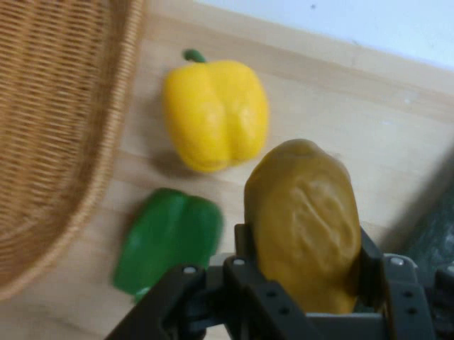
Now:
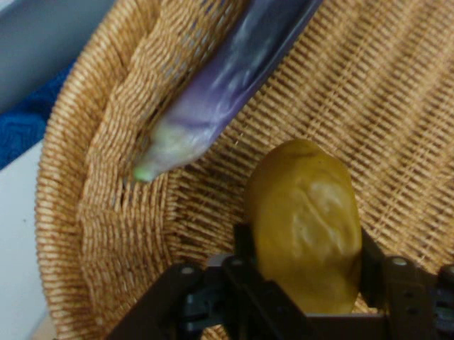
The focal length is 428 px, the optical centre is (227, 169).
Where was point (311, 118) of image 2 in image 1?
out of view
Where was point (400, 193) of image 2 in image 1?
[23, 112]
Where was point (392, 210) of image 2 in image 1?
[20, 124]
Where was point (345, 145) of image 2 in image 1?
out of view
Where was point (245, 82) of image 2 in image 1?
out of view
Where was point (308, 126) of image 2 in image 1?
out of view
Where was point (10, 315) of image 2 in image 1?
out of view
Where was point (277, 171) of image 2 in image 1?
moved
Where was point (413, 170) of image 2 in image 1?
[29, 93]
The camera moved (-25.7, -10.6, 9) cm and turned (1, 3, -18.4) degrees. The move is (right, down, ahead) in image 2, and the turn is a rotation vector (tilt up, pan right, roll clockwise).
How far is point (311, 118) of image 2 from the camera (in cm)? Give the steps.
Same point in image 1: out of view, so can't triangulate
Estimated depth: about 25.0 cm
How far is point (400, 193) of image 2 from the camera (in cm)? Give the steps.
Same point in image 1: (23, 112)
Lens distortion: small
Without the rotation = (23, 112) rotated by (-1, -3, 18.4) degrees = (24, 52)
Shift in x = 24 - 400 = -376 px
Pixels from centre = 24 - 227 = -203 px
Depth = (focal length * move right - pixels from centre * move ahead) / shift = (428 * (-25.7) - (-203) * 9) / (-376) = (-10999.6 - (-1827)) / (-376) = -9172.6 / (-376) = 24.4 cm
